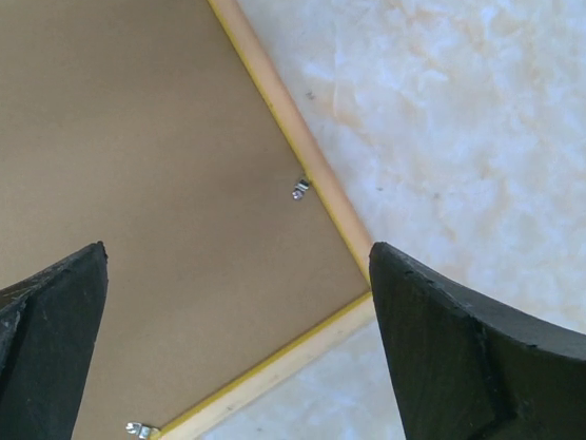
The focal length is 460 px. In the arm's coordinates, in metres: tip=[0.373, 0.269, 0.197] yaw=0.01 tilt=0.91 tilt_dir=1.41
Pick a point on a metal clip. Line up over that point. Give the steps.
Metal clip: at (301, 186)
Spot straight below the gripper: (192, 224)
Error right in the image ≈ 0.078 m
Error up in the image ≈ 0.026 m
Image right, in the arm's axes = (cos(yaw), sin(yaw)) = (cos(0.01), sin(0.01)) = (1.000, 0.010)
Image up, in the arm's axes = (-sin(yaw), cos(yaw)) = (-0.010, 1.000)
Move = error right · image right + error up · image up = 0.078 · (1.000, 0.010) + 0.026 · (-0.010, 1.000) = (0.078, 0.027) m
New position = tip + move = (0.373, 0.269) + (0.078, 0.027) = (0.451, 0.296) m
Distance to move = √(0.078² + 0.027²) = 0.083 m
Lined up to begin with (within 0.02 m)? 0.083 ≥ 0.02, so no
